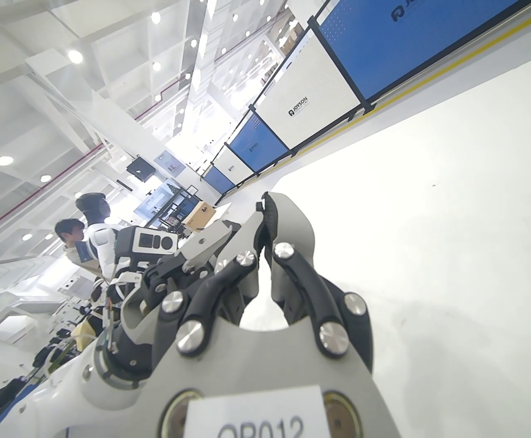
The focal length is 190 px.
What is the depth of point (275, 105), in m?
2.439
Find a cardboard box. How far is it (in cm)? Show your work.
Position in the image: (200, 216)
Endpoints: (190, 228), (208, 204)
Span in pixels = √((208 − 190)² + (228 − 204)²) = 30 px
Actual span ≈ 25.3 cm
Depth = focal length × actual span ÷ span in pixels = 190 × 25.3 ÷ 30 = 160.2 cm
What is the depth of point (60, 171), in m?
3.781
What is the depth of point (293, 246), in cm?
9.3
